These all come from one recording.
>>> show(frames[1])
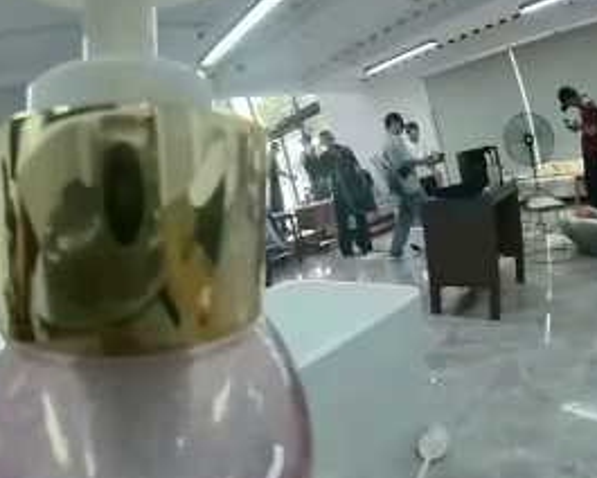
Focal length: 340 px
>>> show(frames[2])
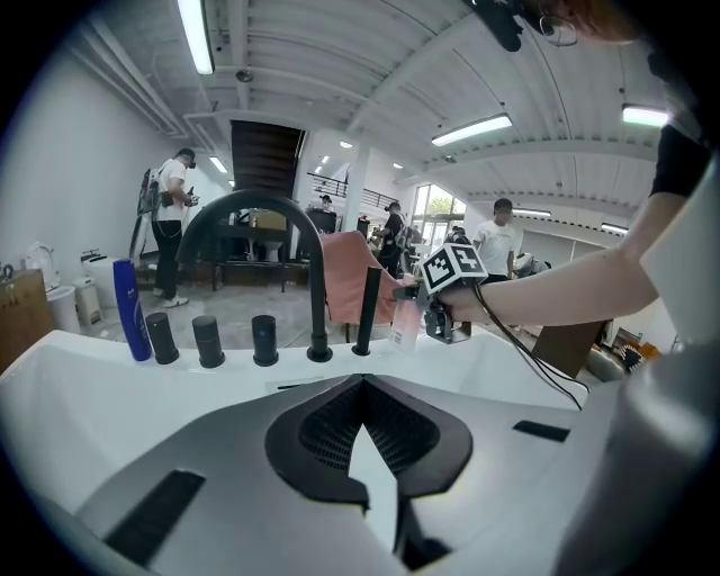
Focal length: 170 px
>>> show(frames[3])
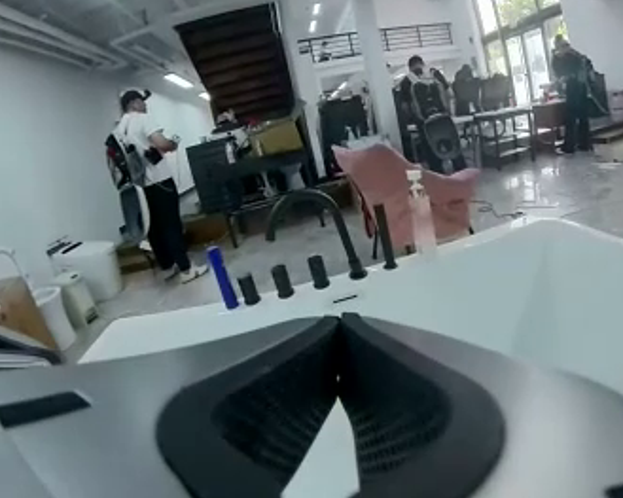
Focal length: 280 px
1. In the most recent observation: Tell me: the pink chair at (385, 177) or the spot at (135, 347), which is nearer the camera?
The spot at (135, 347)
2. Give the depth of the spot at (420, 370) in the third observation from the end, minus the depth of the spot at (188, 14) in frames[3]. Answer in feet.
-3.6 feet
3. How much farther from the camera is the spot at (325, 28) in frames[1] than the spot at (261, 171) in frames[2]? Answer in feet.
4.7 feet
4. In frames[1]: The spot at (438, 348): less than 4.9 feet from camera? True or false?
False
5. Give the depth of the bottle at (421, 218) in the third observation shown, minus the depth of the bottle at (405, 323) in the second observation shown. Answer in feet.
1.1 feet
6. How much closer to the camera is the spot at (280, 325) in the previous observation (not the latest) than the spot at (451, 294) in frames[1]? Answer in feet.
4.2 feet
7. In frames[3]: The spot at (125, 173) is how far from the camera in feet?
About 7.4 feet
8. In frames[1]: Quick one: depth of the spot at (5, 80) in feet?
About 7.4 feet
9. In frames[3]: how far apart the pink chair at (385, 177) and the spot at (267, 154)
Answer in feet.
About 6.1 feet
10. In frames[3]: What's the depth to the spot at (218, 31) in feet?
About 9.4 feet
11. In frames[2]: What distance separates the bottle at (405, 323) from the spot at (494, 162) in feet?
About 12.5 feet
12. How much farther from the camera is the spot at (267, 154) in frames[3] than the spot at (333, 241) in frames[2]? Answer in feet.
6.3 feet
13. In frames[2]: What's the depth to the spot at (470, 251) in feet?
About 0.8 feet
